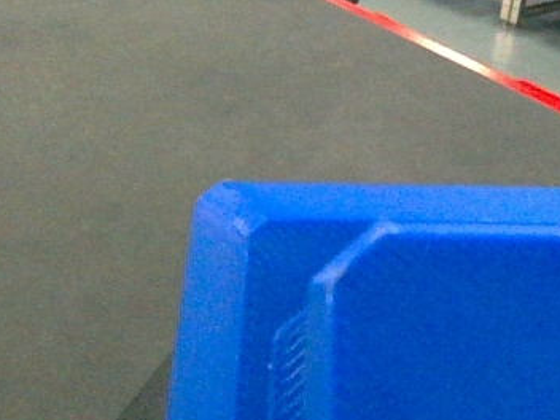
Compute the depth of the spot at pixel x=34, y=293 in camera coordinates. ~41.8 cm.
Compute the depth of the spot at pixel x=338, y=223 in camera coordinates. ~7.0 cm.
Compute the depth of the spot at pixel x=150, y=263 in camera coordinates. ~44.1 cm.
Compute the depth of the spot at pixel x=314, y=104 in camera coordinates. ~65.3 cm.
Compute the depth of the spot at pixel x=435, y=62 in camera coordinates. ~75.4 cm.
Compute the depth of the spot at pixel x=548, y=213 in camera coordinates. ~6.2 cm.
